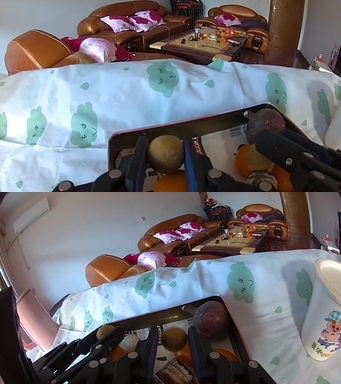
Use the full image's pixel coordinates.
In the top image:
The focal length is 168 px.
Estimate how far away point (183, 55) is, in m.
1.431
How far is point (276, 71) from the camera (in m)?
0.229
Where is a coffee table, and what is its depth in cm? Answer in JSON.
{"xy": [197, 43], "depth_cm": 160.6}
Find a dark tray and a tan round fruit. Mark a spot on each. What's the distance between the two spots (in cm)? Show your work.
Dark tray: pixel (183, 126), depth ≈ 17.1 cm
Tan round fruit: pixel (166, 154), depth ≈ 10.0 cm
Gap in the image plane ≈ 2.0 cm
Depth gap = 17.1 − 10.0 = 7.1 cm
Distance = √(gap in the image plane² + depth gap²) = √(2.0² + 7.1²) = 7.4 cm
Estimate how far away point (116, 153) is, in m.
0.163
